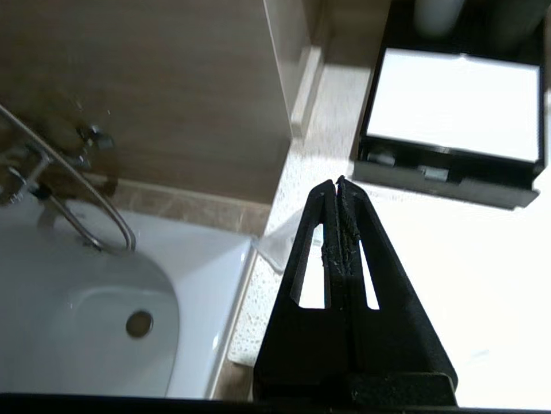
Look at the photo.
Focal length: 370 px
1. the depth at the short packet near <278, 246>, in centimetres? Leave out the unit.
46.1
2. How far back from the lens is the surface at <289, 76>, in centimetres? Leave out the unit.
47.0
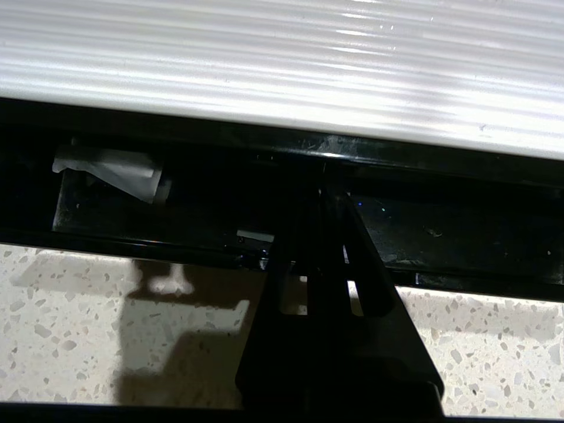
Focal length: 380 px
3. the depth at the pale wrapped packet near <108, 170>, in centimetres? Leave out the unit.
13.0
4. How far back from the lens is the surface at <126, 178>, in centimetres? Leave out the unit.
13.2
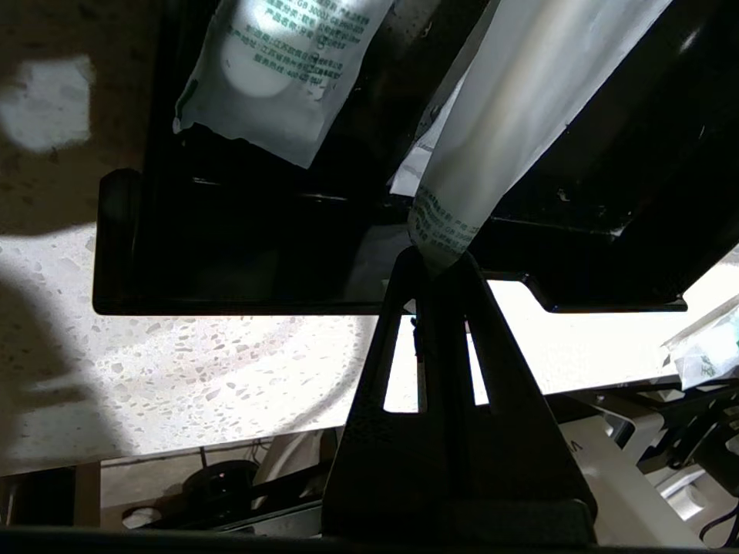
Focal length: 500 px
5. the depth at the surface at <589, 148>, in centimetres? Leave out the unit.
18.0
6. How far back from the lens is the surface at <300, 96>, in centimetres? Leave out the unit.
11.0
